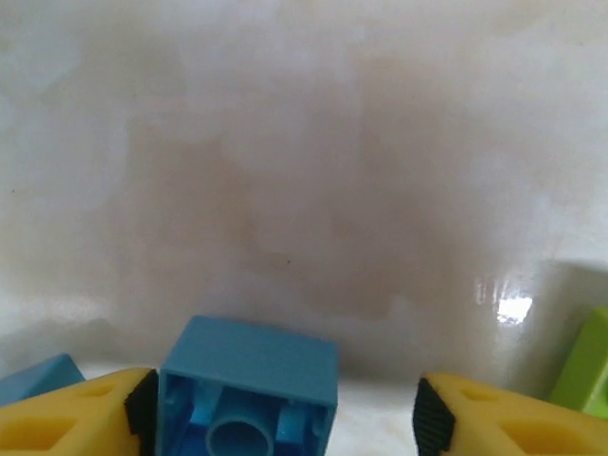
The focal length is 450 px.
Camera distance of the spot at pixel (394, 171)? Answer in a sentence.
The depth of the spot at pixel (394, 171) is 9 centimeters.
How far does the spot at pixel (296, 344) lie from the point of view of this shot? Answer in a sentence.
From the viewpoint of this photo, the spot at pixel (296, 344) is 10 centimeters away.
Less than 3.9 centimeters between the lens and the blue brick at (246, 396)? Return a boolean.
False
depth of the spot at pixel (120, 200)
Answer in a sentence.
The range from the camera to the spot at pixel (120, 200) is 9 centimeters.
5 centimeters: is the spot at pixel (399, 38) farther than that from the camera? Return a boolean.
True
